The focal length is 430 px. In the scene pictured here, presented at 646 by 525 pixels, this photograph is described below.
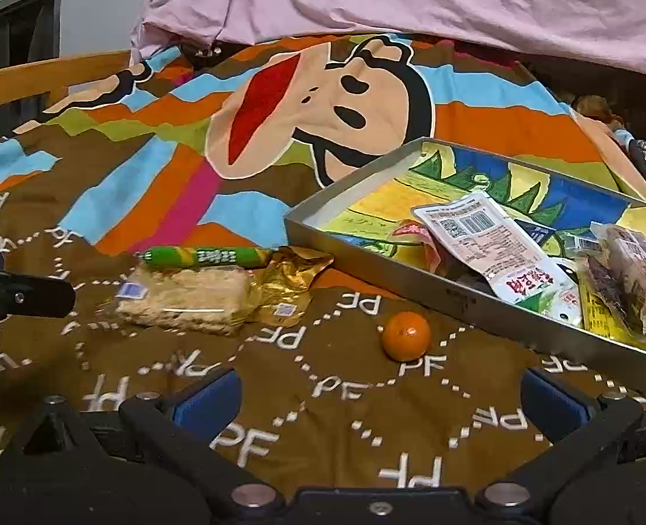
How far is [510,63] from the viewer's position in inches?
23.76

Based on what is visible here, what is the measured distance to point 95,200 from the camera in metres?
0.374

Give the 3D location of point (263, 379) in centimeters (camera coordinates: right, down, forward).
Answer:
(-3.5, 6.7, 24.3)

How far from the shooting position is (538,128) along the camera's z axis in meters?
0.494

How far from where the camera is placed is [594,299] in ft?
0.921

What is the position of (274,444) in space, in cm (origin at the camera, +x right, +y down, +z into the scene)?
(-2.5, 8.8, 19.8)

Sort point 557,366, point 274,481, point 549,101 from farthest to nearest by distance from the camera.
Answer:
point 549,101 > point 557,366 > point 274,481

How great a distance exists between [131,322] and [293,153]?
297mm

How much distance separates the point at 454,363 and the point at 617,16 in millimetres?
614

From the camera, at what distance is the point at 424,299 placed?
30.9 cm

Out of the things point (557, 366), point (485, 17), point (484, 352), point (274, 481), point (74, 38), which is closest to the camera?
point (274, 481)

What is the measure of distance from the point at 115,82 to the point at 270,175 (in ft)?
1.409

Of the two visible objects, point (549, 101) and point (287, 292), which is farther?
point (549, 101)

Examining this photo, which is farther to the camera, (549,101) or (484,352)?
(549,101)

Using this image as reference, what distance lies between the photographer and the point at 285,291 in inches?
13.19

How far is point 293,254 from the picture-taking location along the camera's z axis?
14.64 inches

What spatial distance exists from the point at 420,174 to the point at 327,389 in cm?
33.9

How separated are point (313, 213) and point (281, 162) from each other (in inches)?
4.49

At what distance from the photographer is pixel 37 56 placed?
3.944 ft

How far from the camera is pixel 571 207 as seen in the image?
0.409 metres

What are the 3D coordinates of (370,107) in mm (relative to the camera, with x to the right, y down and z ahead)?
(61, -210, 559)

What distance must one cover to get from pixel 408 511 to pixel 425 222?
11.45 inches

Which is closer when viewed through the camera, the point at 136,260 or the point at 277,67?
the point at 136,260
